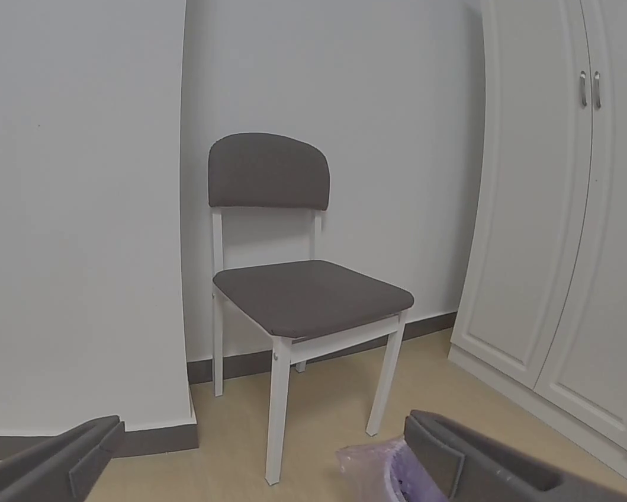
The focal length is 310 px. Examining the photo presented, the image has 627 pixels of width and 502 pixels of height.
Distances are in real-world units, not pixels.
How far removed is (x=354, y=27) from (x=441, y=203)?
0.78m

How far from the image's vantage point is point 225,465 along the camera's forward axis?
630 mm

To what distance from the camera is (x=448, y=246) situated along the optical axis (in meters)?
1.40

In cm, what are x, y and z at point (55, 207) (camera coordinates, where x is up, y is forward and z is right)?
(8.7, 43.1, -45.9)

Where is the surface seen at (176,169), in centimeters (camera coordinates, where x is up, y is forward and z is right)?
(15.7, 52.8, -25.2)

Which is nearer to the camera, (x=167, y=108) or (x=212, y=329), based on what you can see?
(x=167, y=108)

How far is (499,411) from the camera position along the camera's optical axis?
3.029 feet

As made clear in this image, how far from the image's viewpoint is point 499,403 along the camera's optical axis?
3.171ft

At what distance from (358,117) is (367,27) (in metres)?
0.34

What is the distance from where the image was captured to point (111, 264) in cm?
50.0

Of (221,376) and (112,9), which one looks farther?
(221,376)

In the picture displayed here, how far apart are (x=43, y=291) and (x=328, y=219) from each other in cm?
84.2

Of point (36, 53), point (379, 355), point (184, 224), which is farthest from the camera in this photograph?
point (379, 355)

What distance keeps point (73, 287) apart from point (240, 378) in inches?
26.66

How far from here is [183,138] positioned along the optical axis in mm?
761

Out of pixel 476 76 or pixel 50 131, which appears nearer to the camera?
pixel 50 131

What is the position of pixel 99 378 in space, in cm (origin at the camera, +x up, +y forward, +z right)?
(-27.4, 52.1, -45.1)

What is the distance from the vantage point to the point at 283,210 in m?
0.96

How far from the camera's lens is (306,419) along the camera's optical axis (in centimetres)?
84.4

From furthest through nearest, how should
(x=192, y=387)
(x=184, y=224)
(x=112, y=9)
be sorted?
1. (x=192, y=387)
2. (x=184, y=224)
3. (x=112, y=9)

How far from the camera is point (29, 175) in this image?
39.5 cm

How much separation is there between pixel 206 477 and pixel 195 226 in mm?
666

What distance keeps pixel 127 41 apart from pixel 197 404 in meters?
0.95
